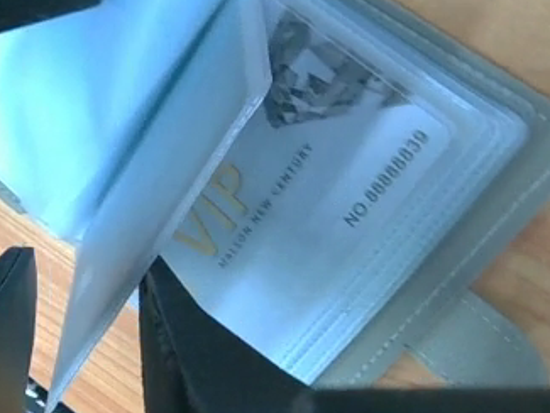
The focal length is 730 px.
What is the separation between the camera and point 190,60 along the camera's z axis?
160mm

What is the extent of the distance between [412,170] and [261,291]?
0.147ft

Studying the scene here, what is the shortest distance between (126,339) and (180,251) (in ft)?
0.174

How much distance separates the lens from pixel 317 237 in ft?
0.532

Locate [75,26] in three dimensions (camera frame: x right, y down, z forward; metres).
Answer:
(-0.049, -0.045, 0.174)

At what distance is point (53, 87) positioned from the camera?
0.599 feet

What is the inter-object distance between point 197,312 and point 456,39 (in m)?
0.080

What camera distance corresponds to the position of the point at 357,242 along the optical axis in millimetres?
160

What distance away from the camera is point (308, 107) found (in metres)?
0.154

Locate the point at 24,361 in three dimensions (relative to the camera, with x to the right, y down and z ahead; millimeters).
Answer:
(-44, 28, 124)

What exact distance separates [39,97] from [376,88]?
8.9 cm

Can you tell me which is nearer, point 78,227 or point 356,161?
point 356,161

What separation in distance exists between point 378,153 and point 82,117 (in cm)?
7.6

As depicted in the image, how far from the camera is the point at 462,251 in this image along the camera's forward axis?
0.538 feet

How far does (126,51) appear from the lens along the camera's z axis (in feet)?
0.553

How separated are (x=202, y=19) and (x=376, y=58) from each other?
3.8 cm

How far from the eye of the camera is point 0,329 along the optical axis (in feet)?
0.324

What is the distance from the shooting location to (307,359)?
0.177m

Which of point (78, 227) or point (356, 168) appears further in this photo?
point (78, 227)

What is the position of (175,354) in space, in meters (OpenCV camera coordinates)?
(-0.012, 0.018, 0.089)

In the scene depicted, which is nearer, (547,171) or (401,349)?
(547,171)
